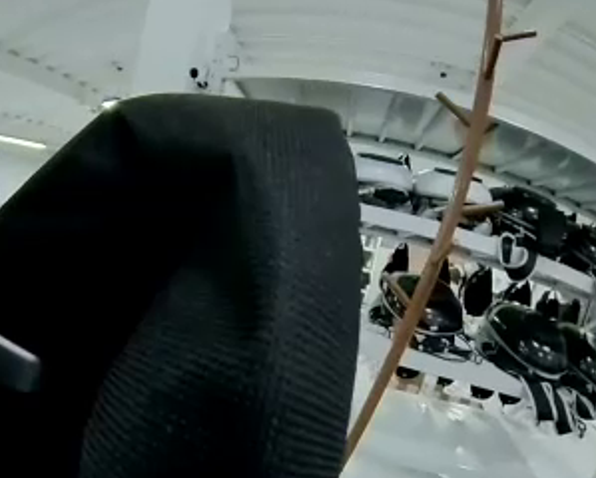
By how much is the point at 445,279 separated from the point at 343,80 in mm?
1063

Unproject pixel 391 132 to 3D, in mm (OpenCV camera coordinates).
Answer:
(437, -505, 1474)

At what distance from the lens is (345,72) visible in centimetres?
101.4

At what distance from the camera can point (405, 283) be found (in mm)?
1208

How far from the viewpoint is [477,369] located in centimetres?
97.9

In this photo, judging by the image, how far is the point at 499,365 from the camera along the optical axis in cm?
106.1

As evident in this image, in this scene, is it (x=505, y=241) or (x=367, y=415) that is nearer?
(x=367, y=415)

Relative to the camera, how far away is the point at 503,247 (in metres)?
0.929

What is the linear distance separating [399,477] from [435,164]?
5.529 ft

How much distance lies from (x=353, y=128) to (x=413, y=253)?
2.216ft

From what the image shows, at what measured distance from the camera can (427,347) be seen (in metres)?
1.009

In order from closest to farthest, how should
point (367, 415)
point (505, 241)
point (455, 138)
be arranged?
point (367, 415) → point (505, 241) → point (455, 138)

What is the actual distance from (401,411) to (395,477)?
1.600 ft

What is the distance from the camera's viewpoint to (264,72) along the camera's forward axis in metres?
1.044

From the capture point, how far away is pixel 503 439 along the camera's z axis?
1201 millimetres

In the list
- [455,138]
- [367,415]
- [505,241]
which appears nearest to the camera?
[367,415]

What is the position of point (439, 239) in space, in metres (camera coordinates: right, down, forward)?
(0.289, -0.008, 0.628)

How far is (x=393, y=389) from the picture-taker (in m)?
1.551

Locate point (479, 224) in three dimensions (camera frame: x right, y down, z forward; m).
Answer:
(0.595, -0.076, 0.990)

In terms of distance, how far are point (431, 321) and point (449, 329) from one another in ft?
0.252

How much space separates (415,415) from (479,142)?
1259 mm
